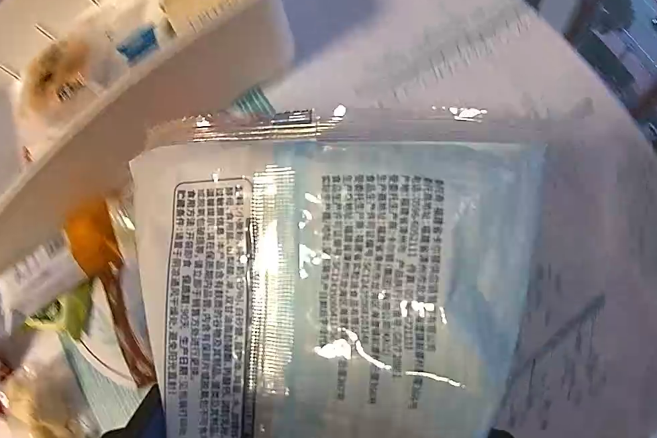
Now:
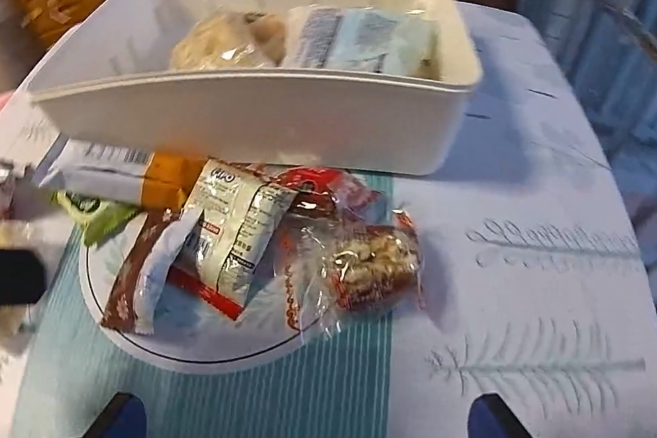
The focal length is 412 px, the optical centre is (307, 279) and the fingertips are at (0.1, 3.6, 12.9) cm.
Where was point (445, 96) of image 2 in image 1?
[254, 3]
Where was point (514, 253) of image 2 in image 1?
[410, 80]
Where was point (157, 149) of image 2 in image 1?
[63, 224]
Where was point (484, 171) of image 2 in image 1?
[335, 26]
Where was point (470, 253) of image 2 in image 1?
[370, 107]
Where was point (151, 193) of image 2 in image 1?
[88, 262]
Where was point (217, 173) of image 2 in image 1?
[121, 208]
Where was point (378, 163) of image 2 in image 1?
[241, 88]
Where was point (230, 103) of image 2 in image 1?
[93, 146]
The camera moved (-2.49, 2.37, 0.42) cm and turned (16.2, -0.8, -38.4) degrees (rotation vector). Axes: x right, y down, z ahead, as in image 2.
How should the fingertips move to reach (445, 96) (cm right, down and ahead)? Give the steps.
Match in image 1: (254, 3)
Lens distortion: too large to triangulate
Depth by eye ≈ 19.7 cm
Right of the camera ≈ 7.5 cm
Down from the camera ≈ -9.9 cm
From the fingertips = (right, down, depth) - fingertips = (7.5, -9.9, 19.7) - (0.1, 3.6, 12.9) = (7.4, -13.5, 6.8) cm
Between the fingers? no
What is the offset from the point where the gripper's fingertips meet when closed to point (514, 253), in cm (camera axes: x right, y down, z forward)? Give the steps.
Match in image 1: (410, 80)
Lens distortion: too large to triangulate
Depth by eye ≈ 24.4 cm
Right of the camera ≈ 13.5 cm
Down from the camera ≈ -1.7 cm
From the fingertips = (right, down, depth) - fingertips = (13.5, -1.7, 24.4) - (0.1, 3.6, 12.9) = (13.4, -5.3, 11.5) cm
Between the fingers? no
